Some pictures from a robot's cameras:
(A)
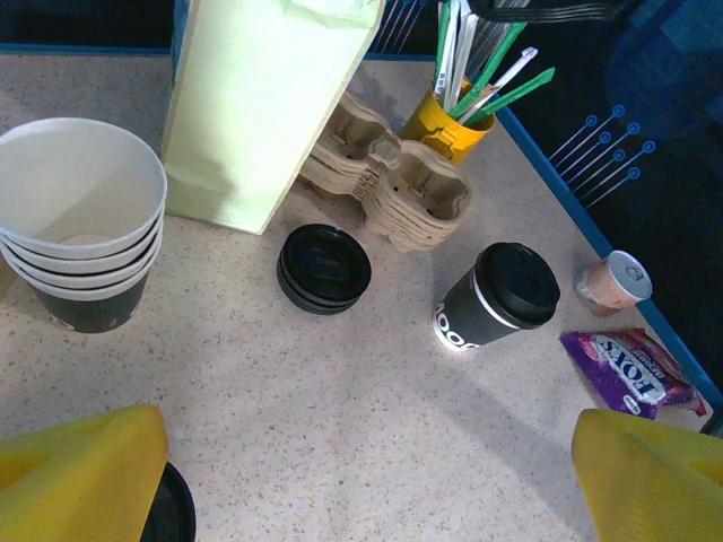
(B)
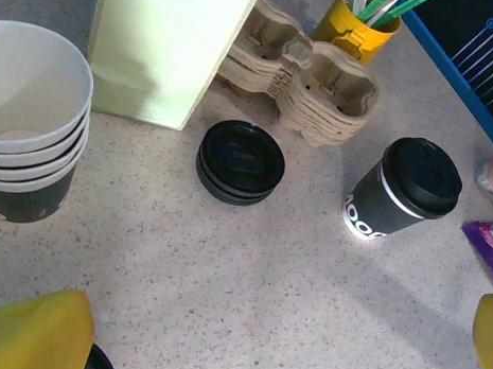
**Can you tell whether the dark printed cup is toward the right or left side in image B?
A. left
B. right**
B

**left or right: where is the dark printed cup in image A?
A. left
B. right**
B

